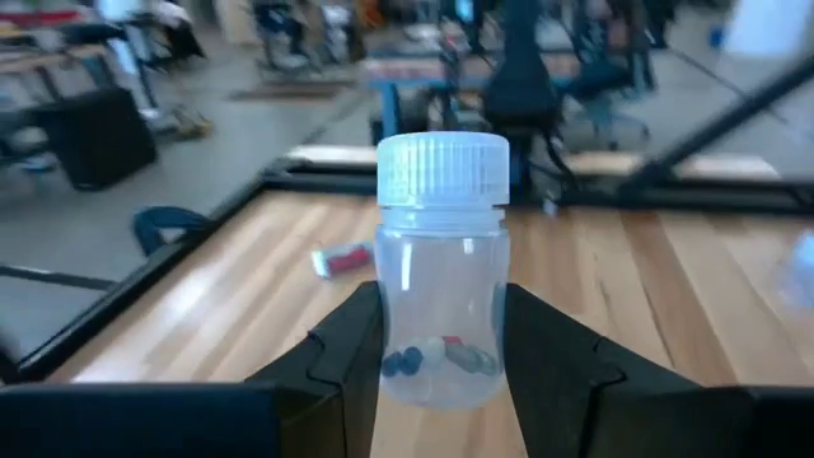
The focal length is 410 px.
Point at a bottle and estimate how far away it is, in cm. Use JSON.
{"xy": [441, 235], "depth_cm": 9.2}
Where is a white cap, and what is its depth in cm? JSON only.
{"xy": [441, 169], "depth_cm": 9.1}
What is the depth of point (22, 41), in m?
2.634
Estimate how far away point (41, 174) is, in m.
3.079
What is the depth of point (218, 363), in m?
0.348
